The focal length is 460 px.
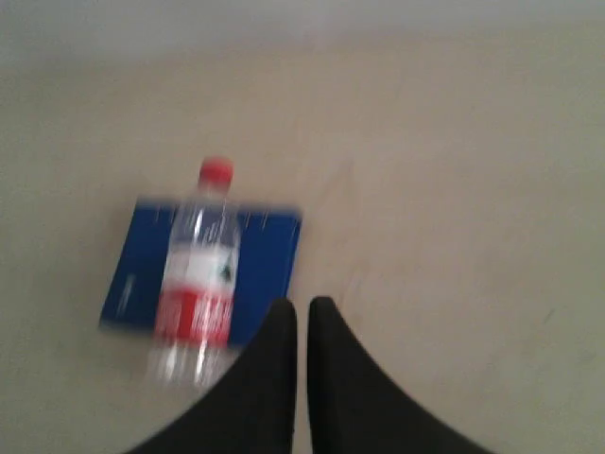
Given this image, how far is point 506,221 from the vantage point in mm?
447

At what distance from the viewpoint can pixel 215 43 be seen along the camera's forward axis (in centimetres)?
59.2

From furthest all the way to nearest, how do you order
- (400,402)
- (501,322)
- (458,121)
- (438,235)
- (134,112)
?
(134,112)
(458,121)
(438,235)
(501,322)
(400,402)

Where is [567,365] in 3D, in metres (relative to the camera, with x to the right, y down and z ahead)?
(0.203, 0.120, 0.358)

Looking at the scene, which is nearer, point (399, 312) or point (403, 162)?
point (399, 312)

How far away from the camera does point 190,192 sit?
1.958ft

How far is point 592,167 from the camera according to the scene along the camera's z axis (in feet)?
1.506

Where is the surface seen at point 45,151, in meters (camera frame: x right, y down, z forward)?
(-0.404, -0.089, 0.743)

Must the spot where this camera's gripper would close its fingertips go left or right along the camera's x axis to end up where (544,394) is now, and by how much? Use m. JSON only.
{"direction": "right", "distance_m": 0.182}

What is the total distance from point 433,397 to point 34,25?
0.633 meters

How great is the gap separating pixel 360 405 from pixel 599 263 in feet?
1.337

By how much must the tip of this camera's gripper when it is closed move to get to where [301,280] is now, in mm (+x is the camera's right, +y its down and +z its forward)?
(0, 41, 350)

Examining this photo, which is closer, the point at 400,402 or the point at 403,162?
the point at 400,402

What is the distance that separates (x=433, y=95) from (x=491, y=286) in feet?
0.842

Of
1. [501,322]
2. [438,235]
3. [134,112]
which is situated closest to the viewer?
[501,322]

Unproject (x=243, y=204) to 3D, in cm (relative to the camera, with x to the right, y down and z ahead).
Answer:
(-6.9, -0.4, 55.7)

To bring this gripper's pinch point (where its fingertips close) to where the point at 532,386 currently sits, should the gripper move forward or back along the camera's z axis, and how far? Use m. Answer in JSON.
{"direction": "forward", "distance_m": 0.237}

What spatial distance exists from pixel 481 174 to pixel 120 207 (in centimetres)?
44.7

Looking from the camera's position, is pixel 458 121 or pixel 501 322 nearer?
pixel 501 322

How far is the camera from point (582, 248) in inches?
16.14

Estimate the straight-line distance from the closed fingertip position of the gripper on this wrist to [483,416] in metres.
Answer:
0.300

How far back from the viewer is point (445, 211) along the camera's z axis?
0.473 metres

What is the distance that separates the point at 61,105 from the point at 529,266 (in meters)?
0.722

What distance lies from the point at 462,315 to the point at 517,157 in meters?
0.190

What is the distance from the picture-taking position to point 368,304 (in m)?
0.434

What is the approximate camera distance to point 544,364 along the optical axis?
1.191 ft

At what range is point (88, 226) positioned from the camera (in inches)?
24.12
